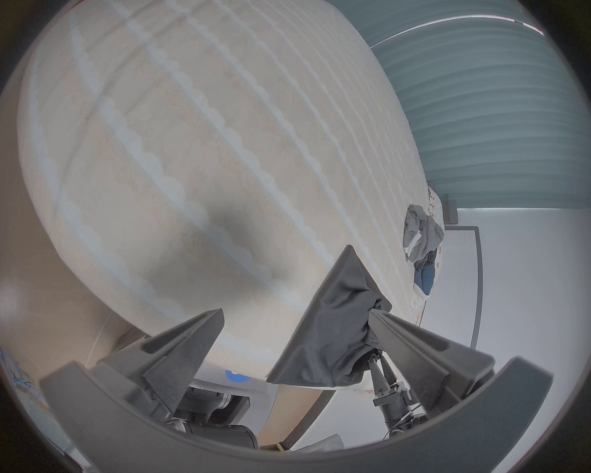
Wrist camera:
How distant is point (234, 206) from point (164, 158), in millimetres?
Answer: About 76 millimetres, straight-line.
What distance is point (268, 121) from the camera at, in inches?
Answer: It's about 6.4 inches away.
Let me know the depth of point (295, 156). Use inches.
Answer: Point (295, 156) sits about 7.5 inches away.
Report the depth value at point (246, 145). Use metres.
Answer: It's roughly 0.149 metres from the lens.
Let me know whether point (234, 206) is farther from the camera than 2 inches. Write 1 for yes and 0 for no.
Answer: 1
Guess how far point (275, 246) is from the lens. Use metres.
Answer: Point (275, 246) sits about 0.172 metres away.
